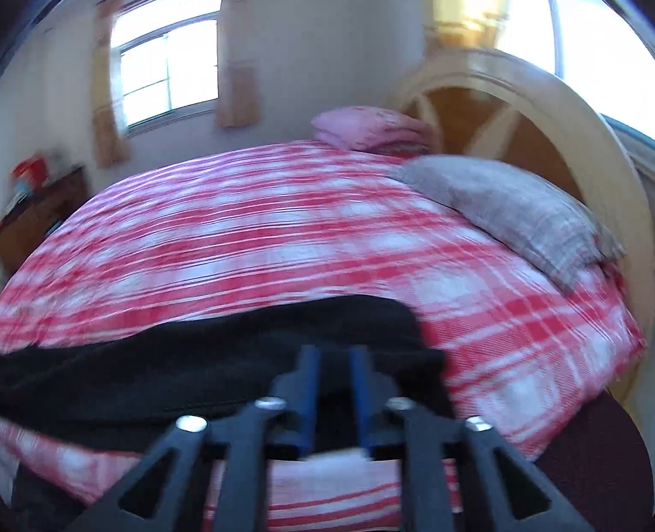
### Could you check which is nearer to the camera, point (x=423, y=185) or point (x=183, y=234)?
Point (x=183, y=234).

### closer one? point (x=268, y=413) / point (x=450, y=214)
It's point (x=268, y=413).

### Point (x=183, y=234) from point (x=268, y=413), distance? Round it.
Close to 0.55m.

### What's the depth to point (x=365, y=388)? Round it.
Its depth is about 0.08m.

